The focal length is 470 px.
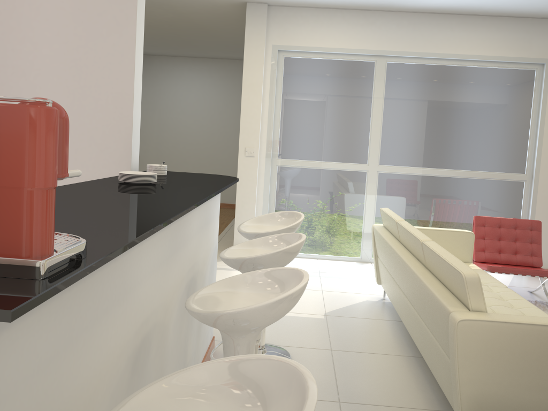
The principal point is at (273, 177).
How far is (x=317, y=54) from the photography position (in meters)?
6.00

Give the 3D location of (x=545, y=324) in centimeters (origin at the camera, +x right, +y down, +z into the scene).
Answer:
(122, 66, 214)

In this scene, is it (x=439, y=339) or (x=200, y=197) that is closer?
(x=200, y=197)

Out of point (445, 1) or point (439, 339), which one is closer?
point (439, 339)

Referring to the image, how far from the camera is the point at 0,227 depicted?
0.86 meters

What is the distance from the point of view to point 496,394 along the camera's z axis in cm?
217

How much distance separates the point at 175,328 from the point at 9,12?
250 centimetres

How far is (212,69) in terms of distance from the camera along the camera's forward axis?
10117mm

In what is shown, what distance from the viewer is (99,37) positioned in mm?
3215

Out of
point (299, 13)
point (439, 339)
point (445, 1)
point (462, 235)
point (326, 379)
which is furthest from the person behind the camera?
point (299, 13)

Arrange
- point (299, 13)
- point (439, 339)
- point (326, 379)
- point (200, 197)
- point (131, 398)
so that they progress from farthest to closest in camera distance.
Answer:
point (299, 13)
point (326, 379)
point (439, 339)
point (200, 197)
point (131, 398)

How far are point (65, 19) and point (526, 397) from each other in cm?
347

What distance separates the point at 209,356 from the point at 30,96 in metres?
2.15

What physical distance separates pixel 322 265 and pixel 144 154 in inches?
230

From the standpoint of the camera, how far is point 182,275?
228 centimetres

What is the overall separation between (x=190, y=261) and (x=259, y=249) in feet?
1.27

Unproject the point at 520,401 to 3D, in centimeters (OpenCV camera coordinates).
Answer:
(113, 102, 216)

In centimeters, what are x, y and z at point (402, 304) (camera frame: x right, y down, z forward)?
(96, 95, 353)

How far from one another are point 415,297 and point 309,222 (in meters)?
3.17

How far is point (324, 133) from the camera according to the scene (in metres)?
6.08

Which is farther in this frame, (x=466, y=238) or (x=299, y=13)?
(x=299, y=13)

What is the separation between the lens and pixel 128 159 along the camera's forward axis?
326cm

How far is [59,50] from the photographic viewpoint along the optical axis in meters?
3.23
